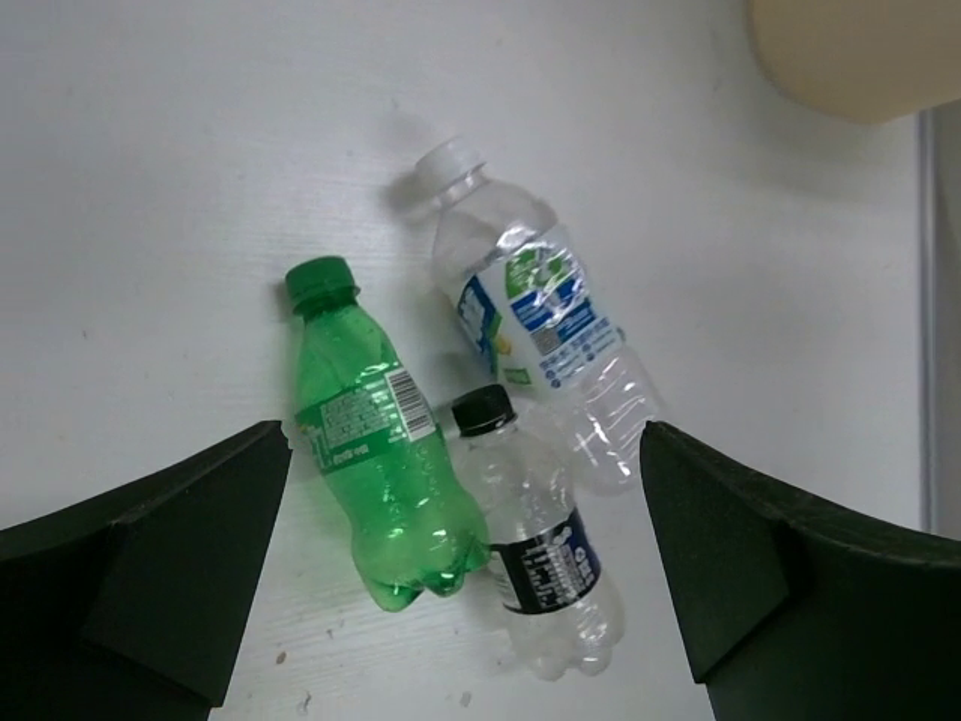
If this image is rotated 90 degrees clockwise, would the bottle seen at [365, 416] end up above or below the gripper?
above
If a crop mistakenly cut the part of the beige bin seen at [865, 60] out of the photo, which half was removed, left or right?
right
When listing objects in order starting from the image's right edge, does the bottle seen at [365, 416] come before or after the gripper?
after
